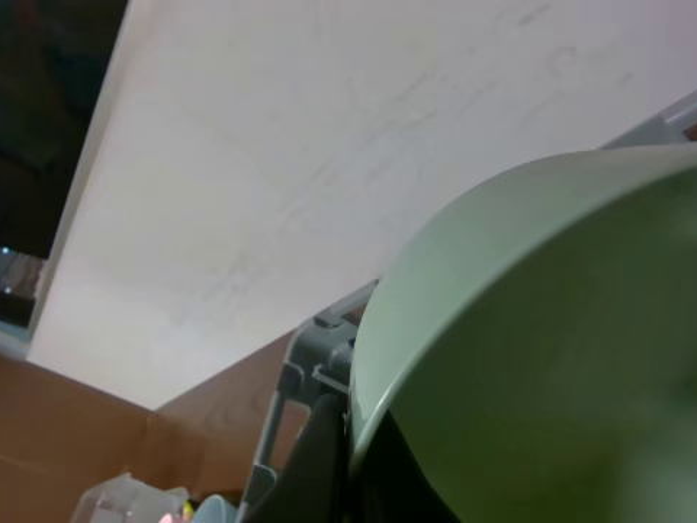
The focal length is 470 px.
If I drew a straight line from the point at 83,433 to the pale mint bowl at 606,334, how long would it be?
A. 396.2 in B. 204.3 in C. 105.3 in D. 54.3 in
D.
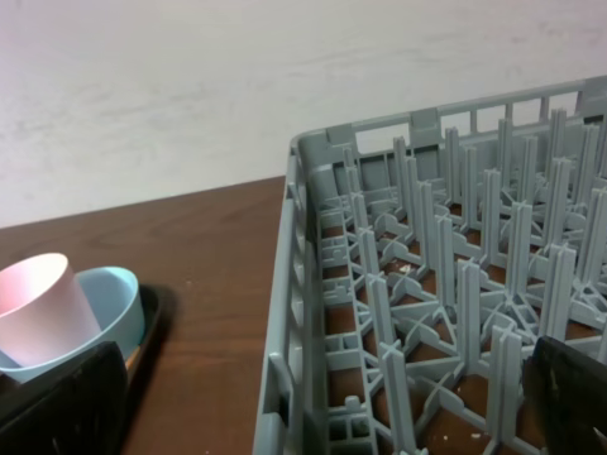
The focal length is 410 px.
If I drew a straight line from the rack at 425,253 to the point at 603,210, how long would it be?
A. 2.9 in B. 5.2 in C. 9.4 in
B.
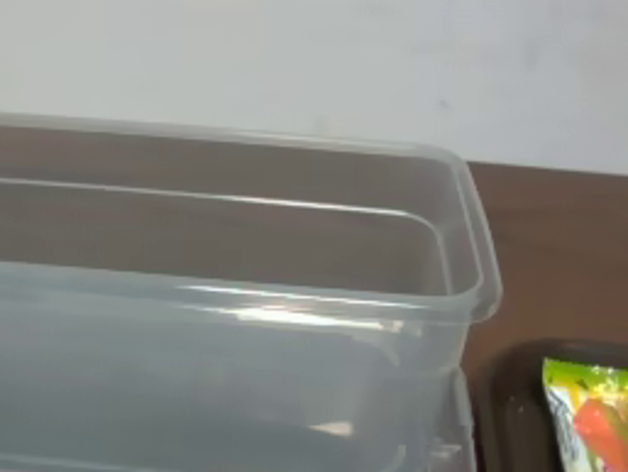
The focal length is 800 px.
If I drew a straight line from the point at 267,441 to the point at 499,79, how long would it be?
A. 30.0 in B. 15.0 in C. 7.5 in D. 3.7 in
B.
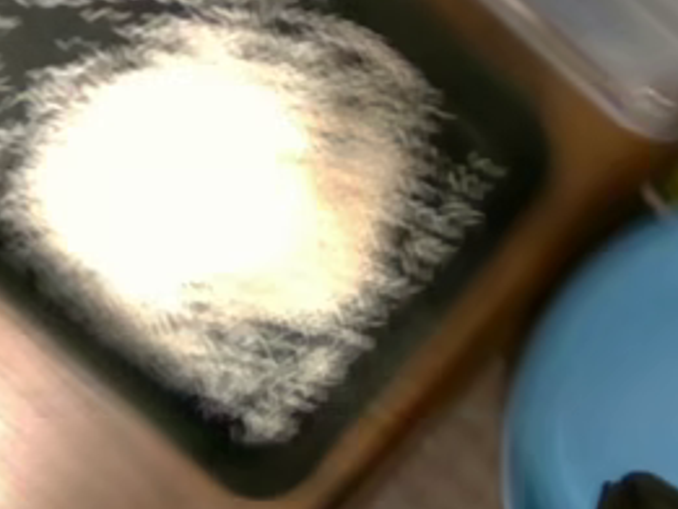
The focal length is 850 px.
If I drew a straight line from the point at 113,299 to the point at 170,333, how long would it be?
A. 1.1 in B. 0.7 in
A.
